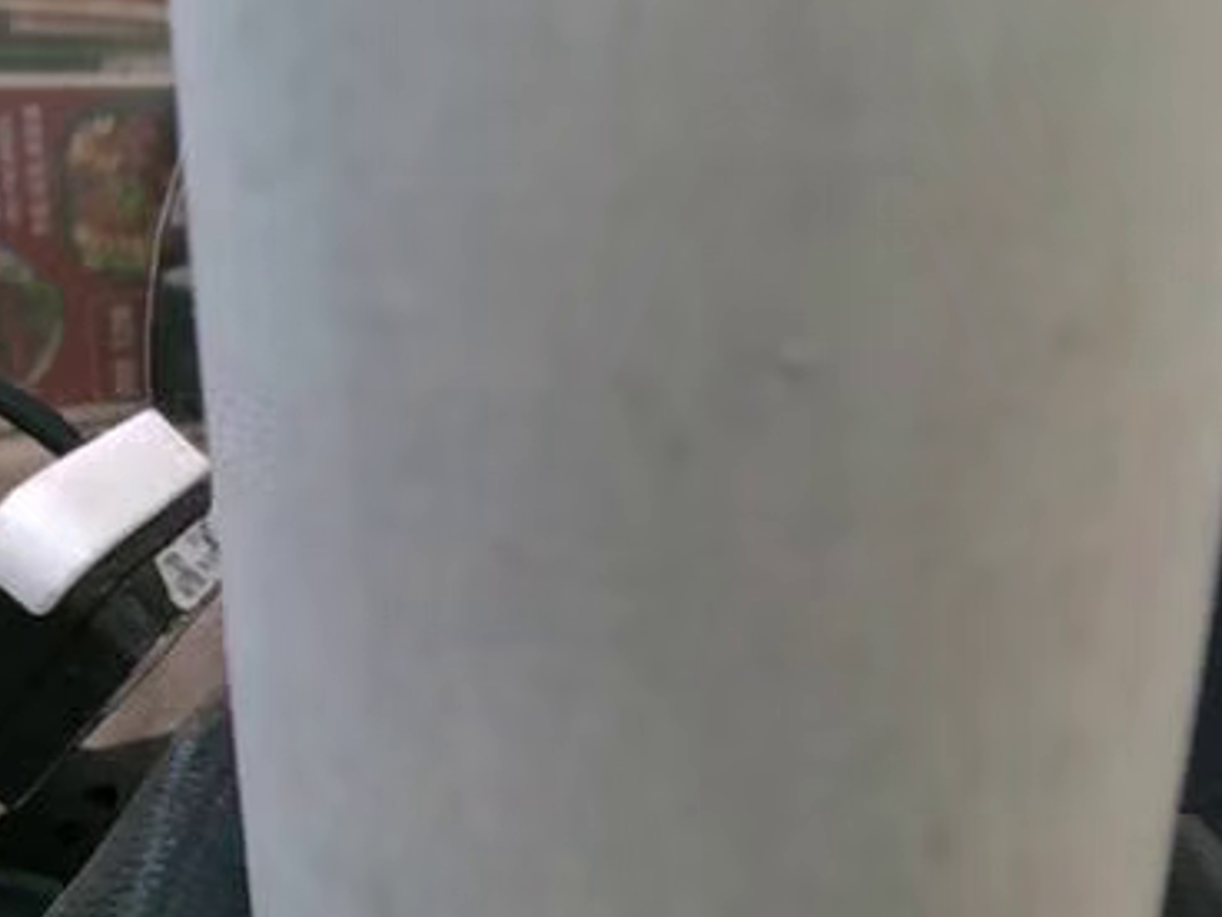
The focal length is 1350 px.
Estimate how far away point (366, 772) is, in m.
0.054
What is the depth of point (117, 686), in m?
0.174
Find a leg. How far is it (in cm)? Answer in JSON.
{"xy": [758, 586], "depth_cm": 5.2}
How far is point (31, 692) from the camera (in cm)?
17.4
